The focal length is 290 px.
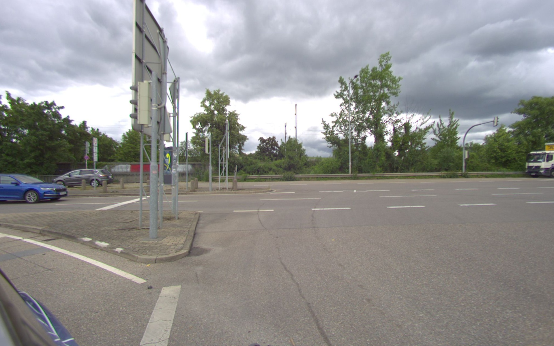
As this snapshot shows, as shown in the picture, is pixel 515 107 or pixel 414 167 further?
pixel 515 107

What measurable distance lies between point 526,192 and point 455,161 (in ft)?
77.1

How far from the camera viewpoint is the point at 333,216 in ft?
28.6

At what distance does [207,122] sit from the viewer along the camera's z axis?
32271mm

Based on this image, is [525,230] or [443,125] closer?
[525,230]

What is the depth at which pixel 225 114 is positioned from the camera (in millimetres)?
32709

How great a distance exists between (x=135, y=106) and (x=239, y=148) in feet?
91.7

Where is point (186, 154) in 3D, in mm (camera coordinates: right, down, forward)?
(-18801, -3777, 62566)

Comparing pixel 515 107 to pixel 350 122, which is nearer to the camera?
pixel 350 122

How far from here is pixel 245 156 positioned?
35.5 metres

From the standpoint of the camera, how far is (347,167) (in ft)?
116

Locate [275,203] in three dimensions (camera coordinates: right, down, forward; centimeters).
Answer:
(14, 128, 1194)

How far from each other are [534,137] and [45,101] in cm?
5641

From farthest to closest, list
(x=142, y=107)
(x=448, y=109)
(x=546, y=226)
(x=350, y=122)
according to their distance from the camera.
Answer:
(x=448, y=109) > (x=350, y=122) > (x=546, y=226) > (x=142, y=107)

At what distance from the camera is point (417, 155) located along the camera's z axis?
3504 cm

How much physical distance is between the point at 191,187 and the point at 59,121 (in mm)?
23496

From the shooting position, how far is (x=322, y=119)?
34637 millimetres

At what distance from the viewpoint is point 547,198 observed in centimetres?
1189

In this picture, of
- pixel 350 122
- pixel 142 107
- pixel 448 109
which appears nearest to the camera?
pixel 142 107

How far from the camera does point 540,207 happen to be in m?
9.62

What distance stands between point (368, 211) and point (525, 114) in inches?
1694

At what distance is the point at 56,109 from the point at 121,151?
1906 cm

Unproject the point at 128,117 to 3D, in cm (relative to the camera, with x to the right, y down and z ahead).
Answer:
(-329, -121, 658)
